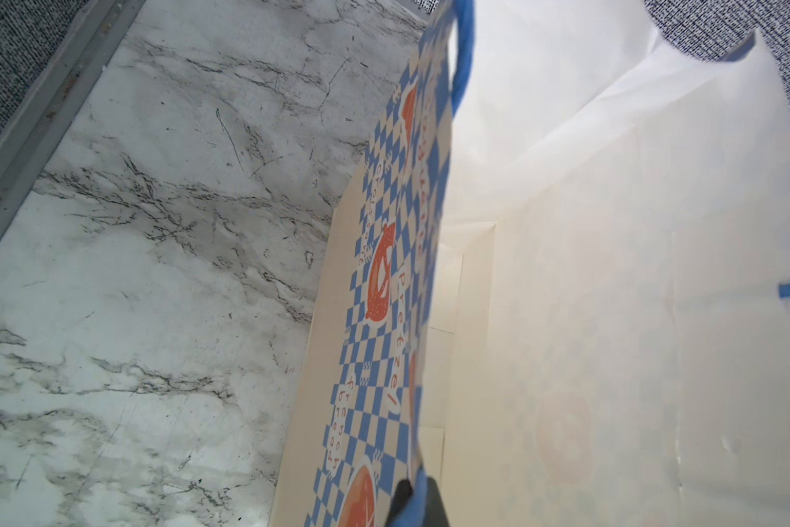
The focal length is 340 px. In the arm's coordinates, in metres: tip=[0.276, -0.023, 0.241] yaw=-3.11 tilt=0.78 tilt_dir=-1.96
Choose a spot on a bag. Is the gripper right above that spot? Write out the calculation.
Bag: at (579, 240)
Where the gripper would land: (345, 455)
Gap right in the picture ≈ 0.124 m
Gap up in the picture ≈ 0.104 m
Picture right, in the arm's axes = (cos(yaw), sin(yaw)) = (cos(-3.11), sin(-3.11)) = (-1.000, -0.032)
Picture up, in the arm's axes = (-sin(yaw), cos(yaw)) = (0.032, -1.000)
Move = gap right × picture right + gap up × picture up = 0.124 × (-1.000, -0.032) + 0.104 × (0.032, -1.000) = (-0.121, -0.108) m
New position = tip + move = (0.276, -0.023) + (-0.121, -0.108) = (0.155, -0.131) m
Length of the move = √((-0.121)² + (-0.108)²) = 0.162 m
Lined up (within 0.02 m)? 0.162 ≥ 0.02, so no
